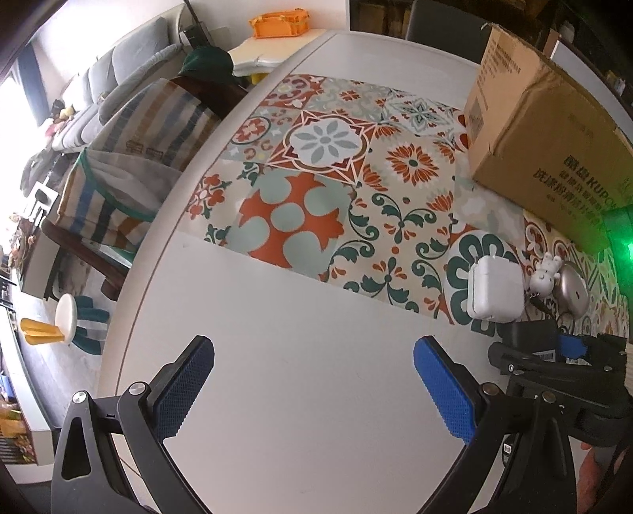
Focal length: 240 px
measured depth of point <201, 362> (millimetres): 91
point <239, 261> camera depth (millimetres): 191
point <419, 241>/point <380, 412> farther from lens: point <419, 241>
point <501, 201> depth estimate (millimetres): 191
nearer of point <184, 234> and point <159, 188>: point <184, 234>
